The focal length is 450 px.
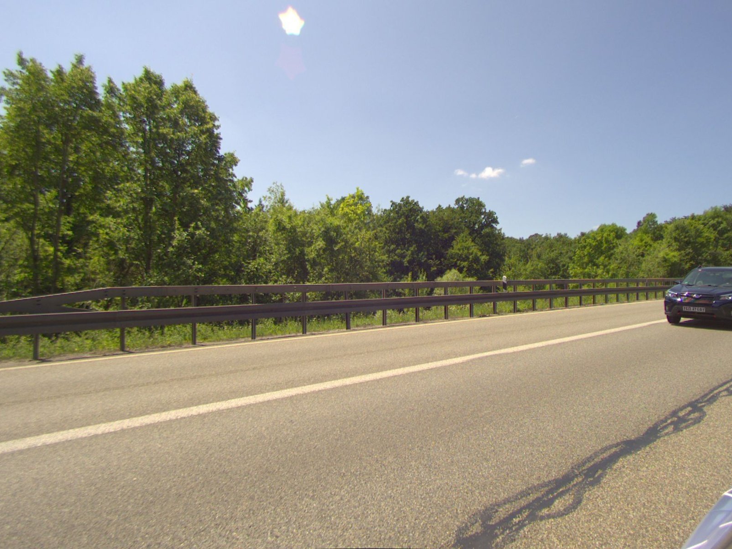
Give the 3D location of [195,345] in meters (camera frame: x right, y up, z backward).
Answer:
(-3.44, -1.38, -9.26)

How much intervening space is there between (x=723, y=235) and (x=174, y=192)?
63031mm

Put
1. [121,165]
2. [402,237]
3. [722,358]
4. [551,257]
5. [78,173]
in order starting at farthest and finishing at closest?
[402,237]
[551,257]
[78,173]
[121,165]
[722,358]

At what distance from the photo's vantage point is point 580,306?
18762 millimetres

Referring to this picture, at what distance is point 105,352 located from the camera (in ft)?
27.3

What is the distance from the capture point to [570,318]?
46.3 ft

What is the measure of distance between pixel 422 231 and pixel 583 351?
63391 millimetres

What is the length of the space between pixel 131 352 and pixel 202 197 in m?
9.37

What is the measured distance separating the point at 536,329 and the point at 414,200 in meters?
63.6

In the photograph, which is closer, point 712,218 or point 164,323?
point 164,323

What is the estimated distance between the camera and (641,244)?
50.7 metres

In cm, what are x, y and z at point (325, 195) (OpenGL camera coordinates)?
(-197, 370, -2215)

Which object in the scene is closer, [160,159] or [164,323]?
[164,323]

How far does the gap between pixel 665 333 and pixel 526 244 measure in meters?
65.7

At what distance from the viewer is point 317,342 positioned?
9.17 meters

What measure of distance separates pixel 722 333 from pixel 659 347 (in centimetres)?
336

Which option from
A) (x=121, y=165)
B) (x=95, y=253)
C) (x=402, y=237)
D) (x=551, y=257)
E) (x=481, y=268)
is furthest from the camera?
(x=481, y=268)

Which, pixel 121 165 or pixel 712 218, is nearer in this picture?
pixel 121 165

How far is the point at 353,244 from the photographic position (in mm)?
19986

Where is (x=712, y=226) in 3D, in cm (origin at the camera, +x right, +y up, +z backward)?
(4094, 541, -5291)

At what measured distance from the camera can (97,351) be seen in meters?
8.31

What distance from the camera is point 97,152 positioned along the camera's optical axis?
55.2 ft

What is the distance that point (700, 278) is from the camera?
14.2 metres
